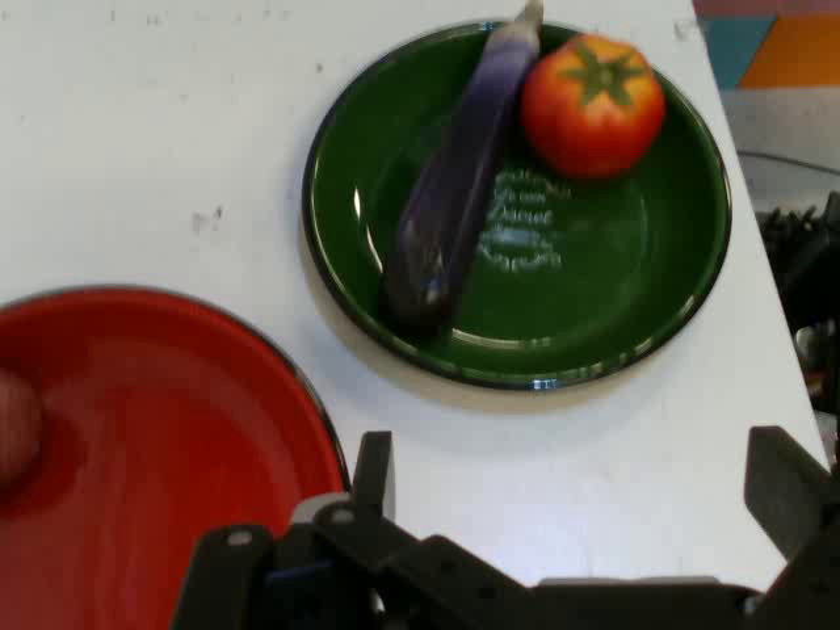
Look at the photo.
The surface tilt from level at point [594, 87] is 9 degrees.
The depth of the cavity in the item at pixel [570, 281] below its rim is 0.03 meters.
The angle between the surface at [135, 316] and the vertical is 37 degrees.
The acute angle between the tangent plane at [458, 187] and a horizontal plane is 6 degrees.
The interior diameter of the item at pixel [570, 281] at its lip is 0.21 meters.
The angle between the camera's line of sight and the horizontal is 65 degrees.
